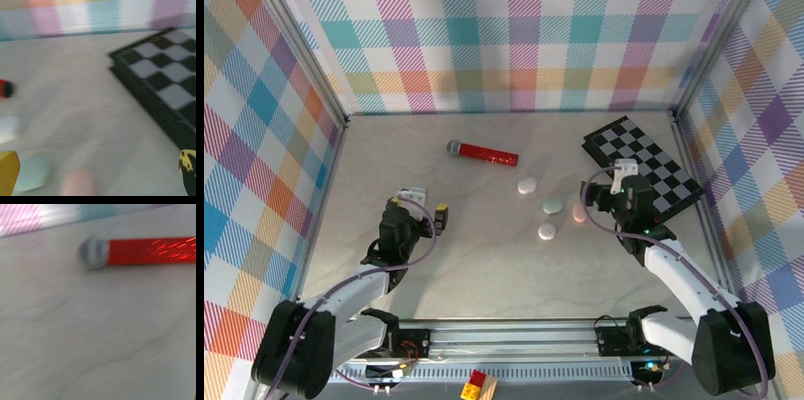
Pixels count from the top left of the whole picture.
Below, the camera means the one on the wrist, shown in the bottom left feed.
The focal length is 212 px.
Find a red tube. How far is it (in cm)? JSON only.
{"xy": [160, 251], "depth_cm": 31.2}
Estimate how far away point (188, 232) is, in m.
0.393
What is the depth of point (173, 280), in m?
0.309
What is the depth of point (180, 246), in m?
0.308
